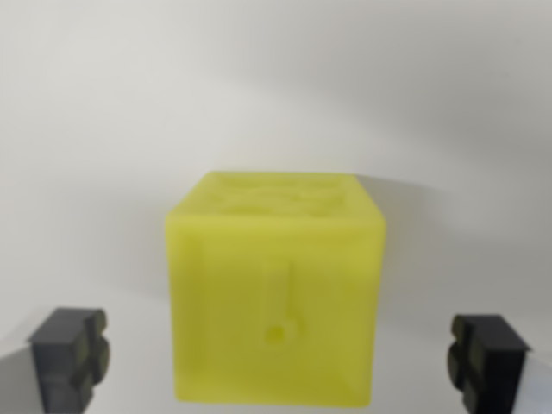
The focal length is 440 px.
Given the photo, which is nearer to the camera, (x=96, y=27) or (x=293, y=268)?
(x=293, y=268)

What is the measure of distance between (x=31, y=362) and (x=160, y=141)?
0.087 metres

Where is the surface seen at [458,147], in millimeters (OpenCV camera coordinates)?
(61, -21, 153)

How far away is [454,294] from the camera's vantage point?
0.168m

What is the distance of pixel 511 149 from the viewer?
0.502 ft

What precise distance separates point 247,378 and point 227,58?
0.100 metres

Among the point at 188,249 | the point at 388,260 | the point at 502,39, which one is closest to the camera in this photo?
the point at 188,249

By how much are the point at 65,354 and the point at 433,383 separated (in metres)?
0.146

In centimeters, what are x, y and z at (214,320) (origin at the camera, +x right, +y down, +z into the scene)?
(-1.9, 3.0, 11.8)

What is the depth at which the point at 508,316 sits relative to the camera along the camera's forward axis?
17.1cm

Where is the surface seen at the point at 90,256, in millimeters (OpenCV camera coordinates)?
(-72, 18, 166)

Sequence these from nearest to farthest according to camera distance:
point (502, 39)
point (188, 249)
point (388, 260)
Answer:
point (188, 249), point (502, 39), point (388, 260)

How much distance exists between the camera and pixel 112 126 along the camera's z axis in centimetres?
15.2

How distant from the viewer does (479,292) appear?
168mm

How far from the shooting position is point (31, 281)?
0.553 feet

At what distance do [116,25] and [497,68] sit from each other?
126 mm

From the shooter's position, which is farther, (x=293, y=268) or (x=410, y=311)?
(x=410, y=311)

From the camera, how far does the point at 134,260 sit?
166 millimetres

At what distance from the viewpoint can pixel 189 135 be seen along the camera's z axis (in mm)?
153

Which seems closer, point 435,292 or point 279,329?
point 279,329

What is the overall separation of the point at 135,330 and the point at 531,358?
5.49 inches

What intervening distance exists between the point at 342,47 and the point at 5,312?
0.162 meters

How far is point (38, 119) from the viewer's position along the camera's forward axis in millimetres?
152
